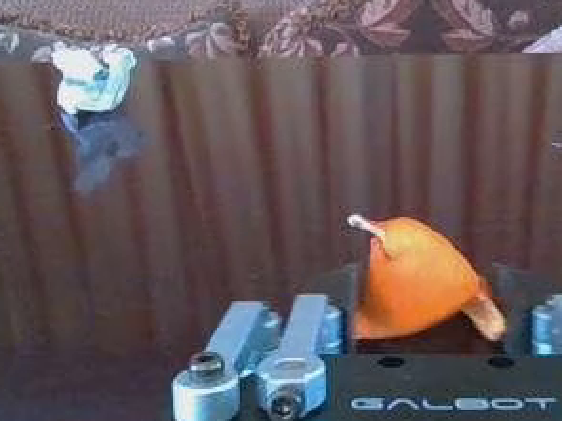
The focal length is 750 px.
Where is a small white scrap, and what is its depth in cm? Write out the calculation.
Location: (92, 71)
Endpoints: (61, 78), (127, 81)
Span in the image = √((127 - 61)² + (81 - 78)²) = 66 px
Actual span ≈ 3.5 cm
Depth = focal length × actual span / span in the image = 750 × 3.5 / 66 = 39.8 cm
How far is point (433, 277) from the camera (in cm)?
21.1
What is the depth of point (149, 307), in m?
0.229
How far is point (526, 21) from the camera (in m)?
1.370
